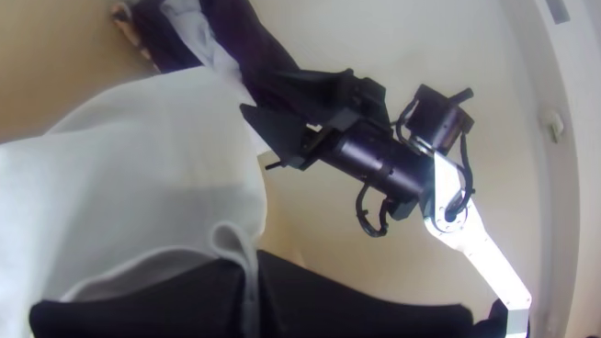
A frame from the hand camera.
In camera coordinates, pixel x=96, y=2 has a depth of 30.6 centimetres.
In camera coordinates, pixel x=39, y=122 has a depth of 20.6 centimetres.
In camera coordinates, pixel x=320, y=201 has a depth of 134.1 centimetres.
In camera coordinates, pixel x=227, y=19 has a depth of 38.1 centimetres.
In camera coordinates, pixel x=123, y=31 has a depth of 34.2 centimetres.
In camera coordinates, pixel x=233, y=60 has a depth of 40.3 centimetres.
